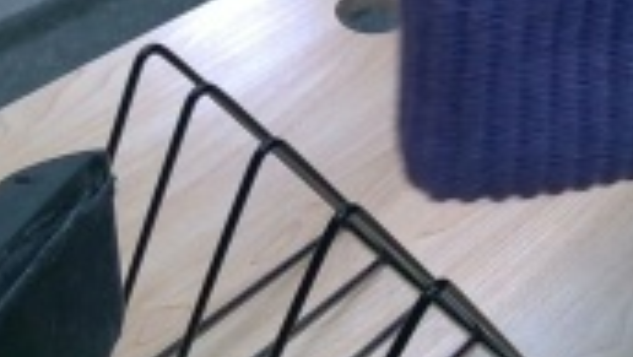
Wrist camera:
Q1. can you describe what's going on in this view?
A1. a black wire rack with bent, angled bars sits on a light wood-look surface. a ribbed dark blue or purple item is at the upper right, and a dark object pokes in at the left edge.

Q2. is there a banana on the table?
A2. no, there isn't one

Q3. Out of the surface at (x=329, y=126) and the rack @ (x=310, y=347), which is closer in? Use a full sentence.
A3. Between the rack @ (x=310, y=347) and the surface at (x=329, y=126), the nearer to the camera turns out to be the rack @ (x=310, y=347).

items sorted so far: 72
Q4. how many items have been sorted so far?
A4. 72 items

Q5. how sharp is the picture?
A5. a bit soft and blurry

